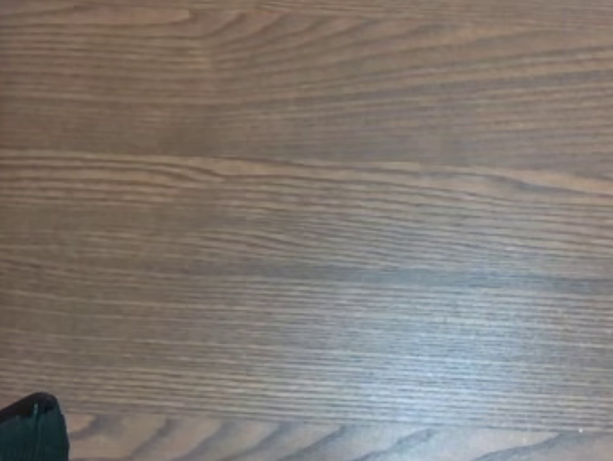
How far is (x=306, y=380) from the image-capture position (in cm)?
33.1

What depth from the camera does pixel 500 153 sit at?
379 mm

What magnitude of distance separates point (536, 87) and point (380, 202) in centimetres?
14.5

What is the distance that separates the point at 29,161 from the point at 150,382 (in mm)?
169

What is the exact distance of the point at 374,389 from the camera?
0.327m

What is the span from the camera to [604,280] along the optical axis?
342 mm

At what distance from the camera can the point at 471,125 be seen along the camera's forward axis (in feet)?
1.272

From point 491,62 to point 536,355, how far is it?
20.9cm

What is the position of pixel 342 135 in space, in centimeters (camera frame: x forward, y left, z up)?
(39.0, -2.5, 6.3)

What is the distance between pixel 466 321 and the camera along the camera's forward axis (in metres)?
0.338

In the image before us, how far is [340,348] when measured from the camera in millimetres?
337

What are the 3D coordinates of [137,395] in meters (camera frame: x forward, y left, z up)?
(0.335, 0.092, -0.091)

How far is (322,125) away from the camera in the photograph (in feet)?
1.292

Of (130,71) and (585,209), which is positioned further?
(130,71)

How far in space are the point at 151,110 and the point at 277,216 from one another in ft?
0.387

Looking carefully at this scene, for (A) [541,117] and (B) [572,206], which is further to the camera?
(A) [541,117]

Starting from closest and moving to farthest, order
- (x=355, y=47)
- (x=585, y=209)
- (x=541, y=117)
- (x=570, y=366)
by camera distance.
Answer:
(x=570, y=366) < (x=585, y=209) < (x=541, y=117) < (x=355, y=47)

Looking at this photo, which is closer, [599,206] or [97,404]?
[97,404]

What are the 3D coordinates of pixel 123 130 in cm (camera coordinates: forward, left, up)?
(40.1, 12.1, 6.7)

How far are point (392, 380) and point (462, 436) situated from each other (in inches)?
1.90

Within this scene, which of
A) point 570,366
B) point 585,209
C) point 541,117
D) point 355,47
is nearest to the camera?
point 570,366

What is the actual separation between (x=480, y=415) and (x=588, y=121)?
213 mm

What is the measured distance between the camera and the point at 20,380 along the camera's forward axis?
342 mm
